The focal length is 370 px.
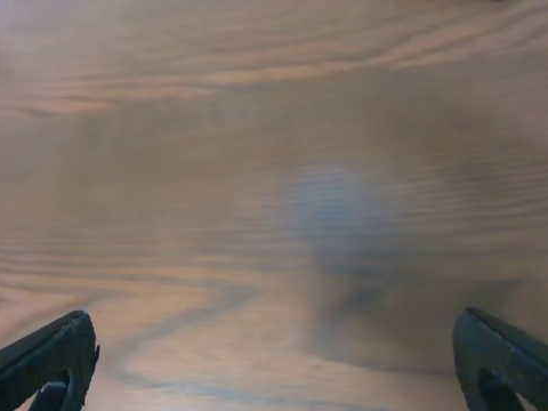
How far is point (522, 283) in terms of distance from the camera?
21.8 cm

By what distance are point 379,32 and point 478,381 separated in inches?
12.24

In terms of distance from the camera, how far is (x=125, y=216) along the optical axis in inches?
11.33

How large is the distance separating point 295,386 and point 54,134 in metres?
0.306

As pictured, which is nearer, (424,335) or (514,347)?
(514,347)

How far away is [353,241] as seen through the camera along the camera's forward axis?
24.7 cm

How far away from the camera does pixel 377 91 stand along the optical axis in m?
0.296

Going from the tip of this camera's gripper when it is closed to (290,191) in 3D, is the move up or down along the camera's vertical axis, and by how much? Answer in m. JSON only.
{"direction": "up", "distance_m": 0.045}

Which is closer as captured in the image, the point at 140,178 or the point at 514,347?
the point at 514,347

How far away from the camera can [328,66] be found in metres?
0.316

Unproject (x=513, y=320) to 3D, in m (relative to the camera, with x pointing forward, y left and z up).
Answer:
(0.210, -0.135, -0.065)

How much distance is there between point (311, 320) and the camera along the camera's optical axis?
0.755 feet

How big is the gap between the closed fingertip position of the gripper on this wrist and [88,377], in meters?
0.048

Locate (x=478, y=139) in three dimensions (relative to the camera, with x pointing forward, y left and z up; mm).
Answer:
(262, -144, 46)

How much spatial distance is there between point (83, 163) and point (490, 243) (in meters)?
0.319

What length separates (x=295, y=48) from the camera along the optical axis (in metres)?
0.333

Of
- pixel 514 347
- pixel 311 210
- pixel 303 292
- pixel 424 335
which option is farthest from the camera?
pixel 311 210

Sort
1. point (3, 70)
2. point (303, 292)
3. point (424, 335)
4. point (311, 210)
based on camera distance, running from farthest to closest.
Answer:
point (3, 70), point (311, 210), point (303, 292), point (424, 335)

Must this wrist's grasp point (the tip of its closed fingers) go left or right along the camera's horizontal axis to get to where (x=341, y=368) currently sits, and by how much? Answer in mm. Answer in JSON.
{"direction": "right", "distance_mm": 41}

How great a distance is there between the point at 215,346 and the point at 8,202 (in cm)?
22.9

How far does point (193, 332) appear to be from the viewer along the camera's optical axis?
0.785 ft

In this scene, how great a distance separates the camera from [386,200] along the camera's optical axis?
255 millimetres

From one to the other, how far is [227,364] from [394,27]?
301mm

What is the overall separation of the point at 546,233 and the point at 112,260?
0.291 metres

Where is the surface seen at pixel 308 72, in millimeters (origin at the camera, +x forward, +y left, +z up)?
(318, -30, 114)

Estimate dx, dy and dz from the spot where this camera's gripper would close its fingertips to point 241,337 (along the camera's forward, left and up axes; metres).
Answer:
(0.138, 0.019, -0.049)

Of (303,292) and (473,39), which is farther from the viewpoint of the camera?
(473,39)
